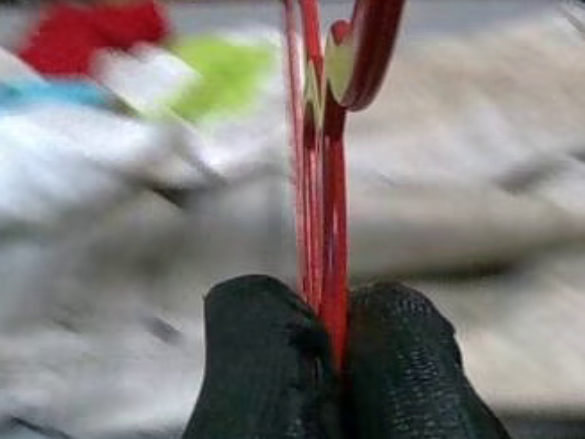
Question: What's the z-distance of the surface at (437, 97) from the camera?
Answer: 0.491 m

Question: How far off is the surface at (54, 49) from whoever took this picture?
Answer: 0.514 m

Question: Work out whether the surface at (145, 402) or the surface at (373, 314) is the more distant one.
Answer: the surface at (145, 402)

Question: How far is the surface at (252, 220) from where the picture was taken?
Answer: 0.288 m

